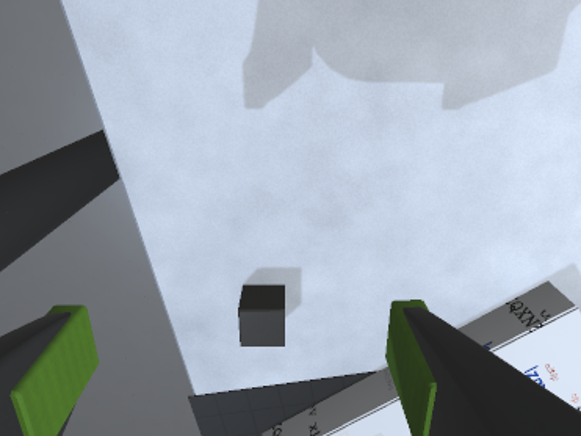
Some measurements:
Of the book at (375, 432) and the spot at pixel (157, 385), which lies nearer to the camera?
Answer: The book at (375, 432) is nearer.
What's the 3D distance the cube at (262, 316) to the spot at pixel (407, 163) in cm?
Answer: 9.4cm
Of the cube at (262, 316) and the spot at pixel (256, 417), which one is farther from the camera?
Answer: The spot at pixel (256, 417), it's more distant.
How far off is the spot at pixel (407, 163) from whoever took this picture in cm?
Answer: Depth: 17.1cm.
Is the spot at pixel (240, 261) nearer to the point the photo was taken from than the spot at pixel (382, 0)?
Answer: No
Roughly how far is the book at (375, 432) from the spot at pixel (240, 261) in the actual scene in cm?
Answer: roughly 11.4cm
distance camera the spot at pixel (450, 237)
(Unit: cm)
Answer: It's about 18.6cm away.
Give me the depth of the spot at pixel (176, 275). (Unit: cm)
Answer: Its depth is about 19.4cm.
